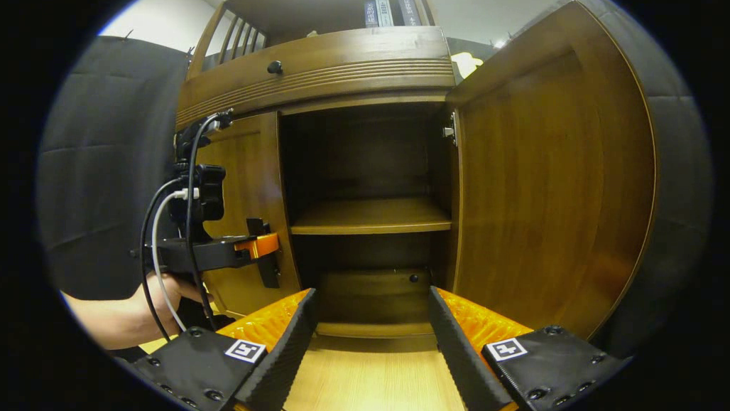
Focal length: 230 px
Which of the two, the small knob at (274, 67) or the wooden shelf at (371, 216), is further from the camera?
The wooden shelf lies farther out.
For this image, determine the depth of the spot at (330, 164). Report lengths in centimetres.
About 69.2 centimetres.
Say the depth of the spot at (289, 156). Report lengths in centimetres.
Around 37.6 centimetres.
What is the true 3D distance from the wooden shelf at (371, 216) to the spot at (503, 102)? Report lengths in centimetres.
I get 31.1 centimetres.
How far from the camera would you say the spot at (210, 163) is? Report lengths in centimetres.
Approximately 34.8 centimetres.
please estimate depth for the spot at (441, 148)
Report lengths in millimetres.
Somewhere near 390 millimetres.
